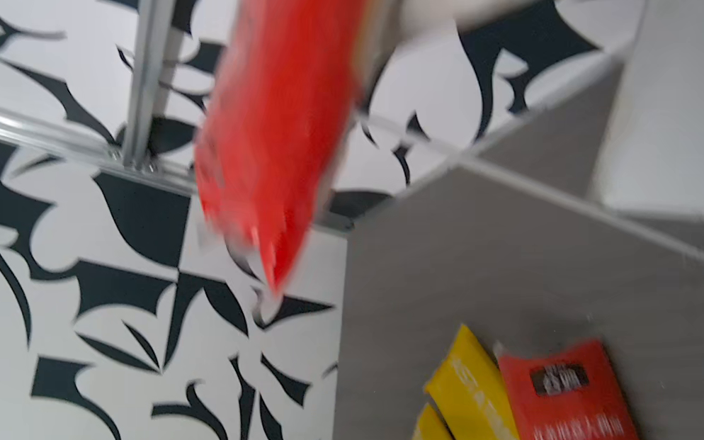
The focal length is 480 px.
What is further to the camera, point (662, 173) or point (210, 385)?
point (210, 385)

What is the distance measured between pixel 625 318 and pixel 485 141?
29.4 centimetres

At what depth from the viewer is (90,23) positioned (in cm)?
52.8

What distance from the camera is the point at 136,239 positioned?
767 millimetres

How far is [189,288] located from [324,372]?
285 mm

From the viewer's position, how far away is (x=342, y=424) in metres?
0.751

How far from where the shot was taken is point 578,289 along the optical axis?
1.472 feet

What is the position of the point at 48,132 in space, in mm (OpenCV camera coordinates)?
(-475, -127, 719)

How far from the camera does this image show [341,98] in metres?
0.102

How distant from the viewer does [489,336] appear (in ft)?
1.733

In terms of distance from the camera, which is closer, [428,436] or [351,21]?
[351,21]

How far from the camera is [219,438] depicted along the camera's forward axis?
0.744 m

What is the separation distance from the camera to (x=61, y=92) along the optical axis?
64.3cm

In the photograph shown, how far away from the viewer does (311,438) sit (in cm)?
81.9

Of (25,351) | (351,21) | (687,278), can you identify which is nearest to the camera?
(351,21)

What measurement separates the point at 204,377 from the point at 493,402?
1.605ft

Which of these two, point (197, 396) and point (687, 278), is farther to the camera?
point (197, 396)

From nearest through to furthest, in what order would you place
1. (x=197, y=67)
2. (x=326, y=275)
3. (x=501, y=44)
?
(x=501, y=44), (x=197, y=67), (x=326, y=275)

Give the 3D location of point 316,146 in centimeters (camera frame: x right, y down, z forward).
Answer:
(-0.8, -1.4, 10.2)

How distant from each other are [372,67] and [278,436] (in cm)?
79.7

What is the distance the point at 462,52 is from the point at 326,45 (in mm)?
466

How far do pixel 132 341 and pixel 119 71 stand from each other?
380mm

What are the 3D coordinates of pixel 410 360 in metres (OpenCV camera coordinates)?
(0.075, 0.181, 0.640)
